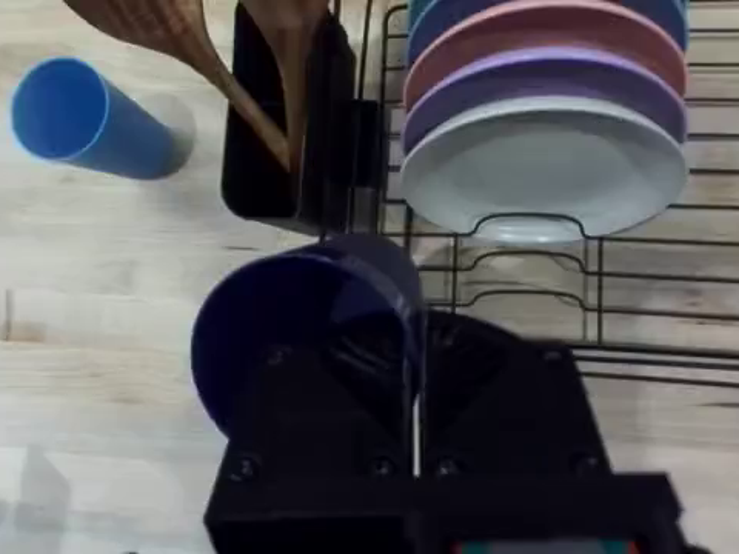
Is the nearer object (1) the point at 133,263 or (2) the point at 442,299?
(2) the point at 442,299

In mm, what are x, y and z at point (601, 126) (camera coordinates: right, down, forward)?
(134, -87, 315)

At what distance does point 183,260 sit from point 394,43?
0.846ft

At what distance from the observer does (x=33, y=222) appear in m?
0.53

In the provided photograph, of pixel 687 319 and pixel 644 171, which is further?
pixel 687 319

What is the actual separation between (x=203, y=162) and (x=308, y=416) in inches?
16.10

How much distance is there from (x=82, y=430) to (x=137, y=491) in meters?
0.07

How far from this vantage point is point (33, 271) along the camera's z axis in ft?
1.72

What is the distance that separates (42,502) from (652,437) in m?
0.51

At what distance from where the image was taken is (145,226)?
19.90 inches

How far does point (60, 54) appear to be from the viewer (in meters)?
0.54

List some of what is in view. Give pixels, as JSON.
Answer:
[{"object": "dark blue cup", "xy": [299, 342]}]

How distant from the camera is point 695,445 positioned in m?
0.41

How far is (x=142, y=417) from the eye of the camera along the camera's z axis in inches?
19.41

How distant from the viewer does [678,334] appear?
16.19 inches

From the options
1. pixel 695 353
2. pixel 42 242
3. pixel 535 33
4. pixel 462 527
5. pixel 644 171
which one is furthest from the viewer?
pixel 42 242

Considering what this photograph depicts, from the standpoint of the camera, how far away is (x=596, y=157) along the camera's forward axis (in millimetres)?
346

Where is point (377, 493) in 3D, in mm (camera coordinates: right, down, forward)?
(2, 42, 109)
